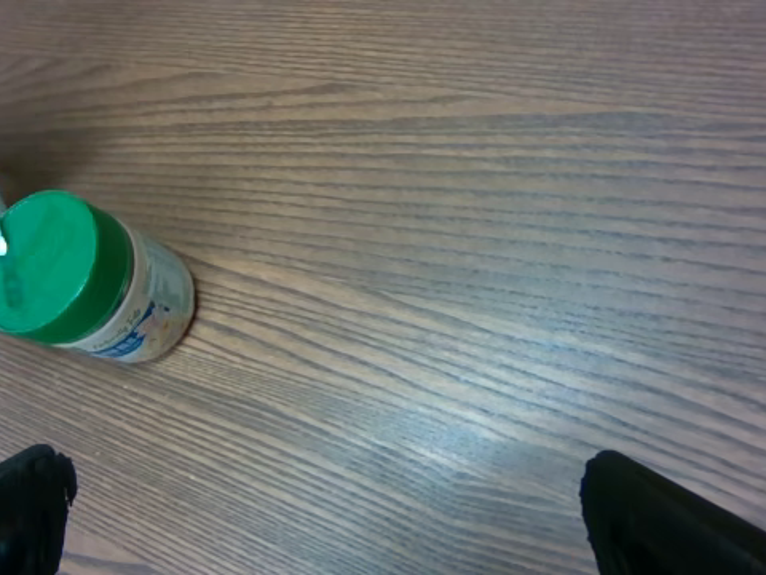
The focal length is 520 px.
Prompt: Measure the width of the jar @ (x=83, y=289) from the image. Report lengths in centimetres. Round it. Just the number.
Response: 6

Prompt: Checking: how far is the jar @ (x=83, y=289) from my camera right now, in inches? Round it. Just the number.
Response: 8

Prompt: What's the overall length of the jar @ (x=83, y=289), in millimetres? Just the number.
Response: 90

